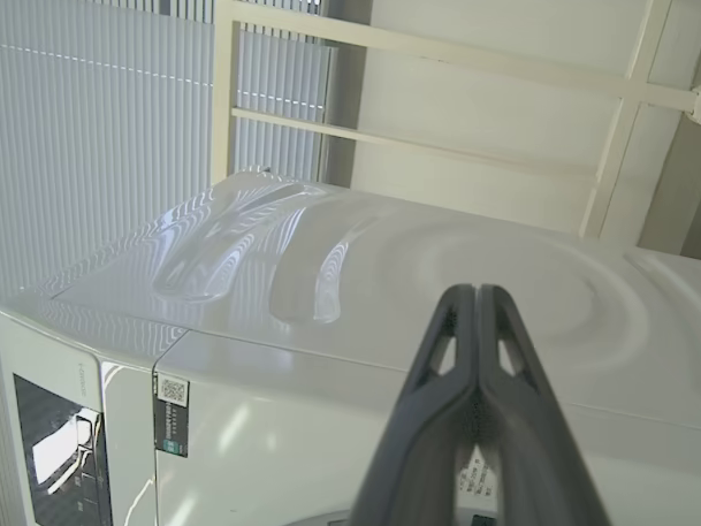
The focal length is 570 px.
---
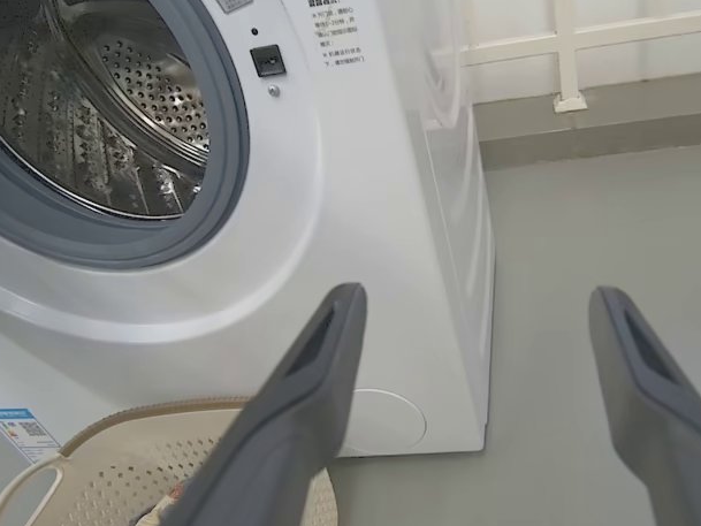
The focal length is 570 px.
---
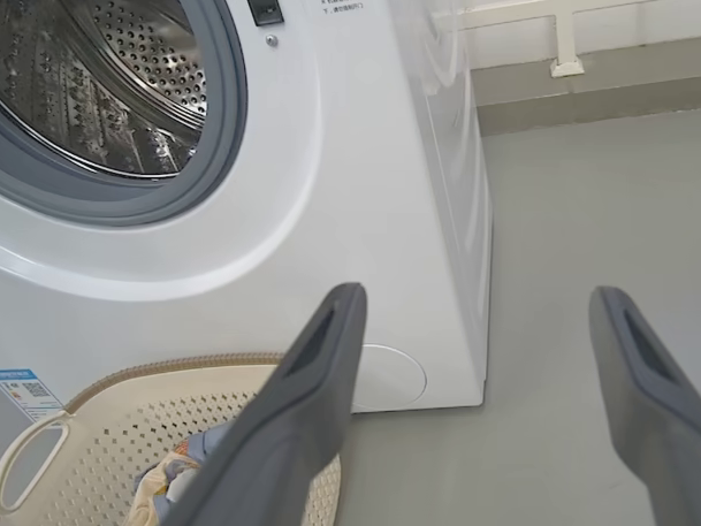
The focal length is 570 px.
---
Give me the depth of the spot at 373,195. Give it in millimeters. Approx. 466 mm.
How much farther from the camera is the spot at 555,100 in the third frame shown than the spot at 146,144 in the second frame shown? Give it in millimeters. 402 mm.
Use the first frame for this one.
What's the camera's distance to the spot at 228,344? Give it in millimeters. Approx. 402 mm.
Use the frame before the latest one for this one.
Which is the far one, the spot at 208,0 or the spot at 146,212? The spot at 146,212.
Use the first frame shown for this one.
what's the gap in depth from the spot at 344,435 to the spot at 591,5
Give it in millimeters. Approx. 575 mm.
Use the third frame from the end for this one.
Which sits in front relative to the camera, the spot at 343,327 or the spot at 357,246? The spot at 343,327.
